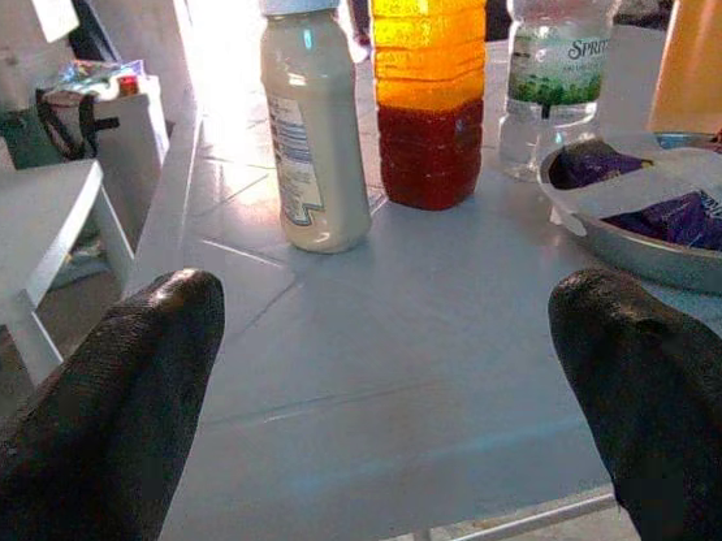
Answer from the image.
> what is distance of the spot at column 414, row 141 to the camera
31.8 cm.
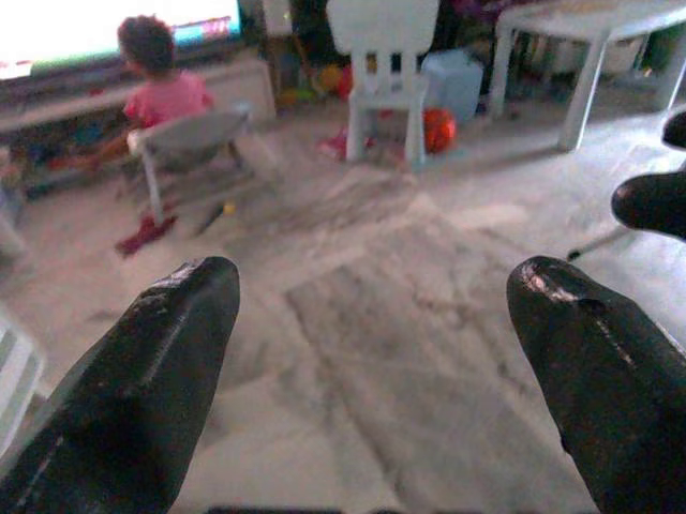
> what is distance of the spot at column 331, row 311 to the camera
119.0 cm.
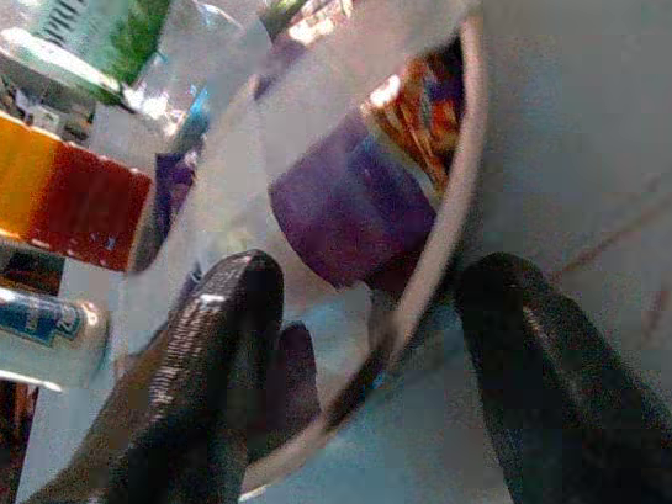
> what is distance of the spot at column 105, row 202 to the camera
21.9 cm.
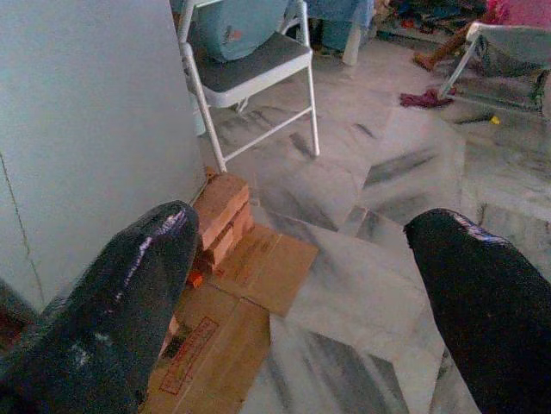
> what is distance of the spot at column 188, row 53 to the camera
77.8 cm.
